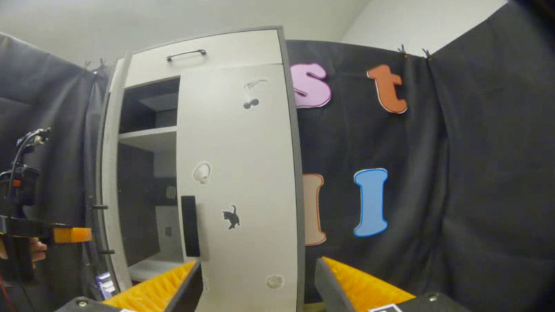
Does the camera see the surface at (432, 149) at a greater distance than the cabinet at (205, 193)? Yep.
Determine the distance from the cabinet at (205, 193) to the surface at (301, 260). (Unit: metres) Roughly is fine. Just about 0.27 m.
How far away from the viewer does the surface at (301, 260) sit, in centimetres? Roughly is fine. Roughly 44 cm from the viewpoint.
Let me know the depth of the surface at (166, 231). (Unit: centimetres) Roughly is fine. Roughly 74 cm from the viewpoint.
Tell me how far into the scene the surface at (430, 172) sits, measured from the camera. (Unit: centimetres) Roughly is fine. Roughly 87 cm from the viewpoint.
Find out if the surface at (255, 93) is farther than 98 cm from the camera Nope.
